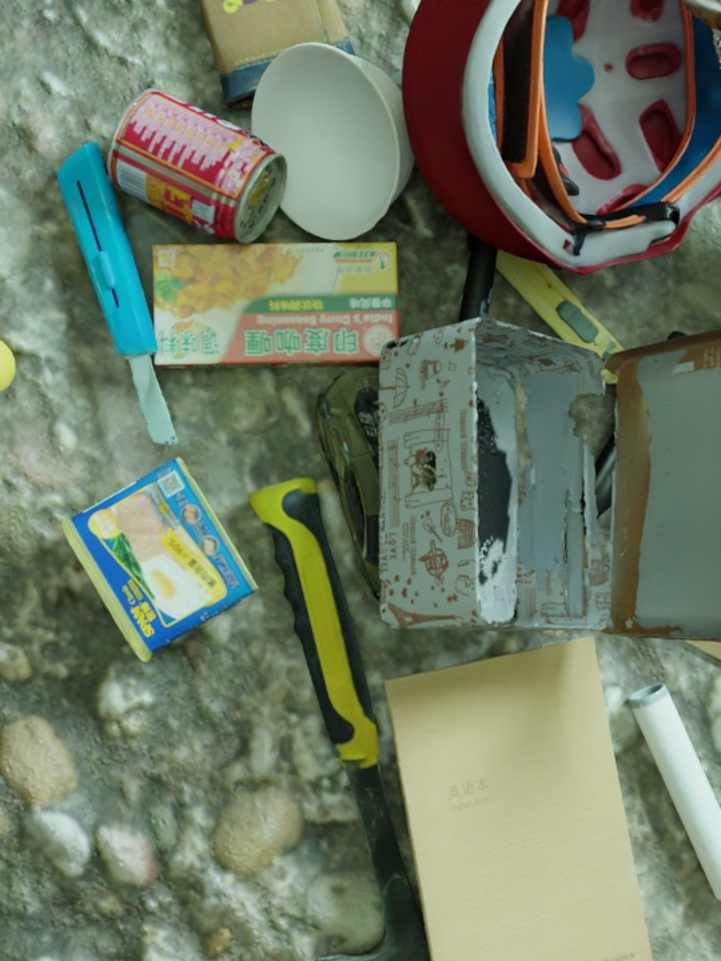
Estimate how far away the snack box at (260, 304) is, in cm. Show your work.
Endpoints: (151, 308), (397, 303)
Physical size ≈ 15.7 cm
Apparent size = √((397 − 151)² + (308 − 303)²) = 246 px
Focal length ≈ 1230 px
Distance = focal length × physical size ÷ apparent size = 1230 × 15.7 ÷ 246 = 78.5 cm
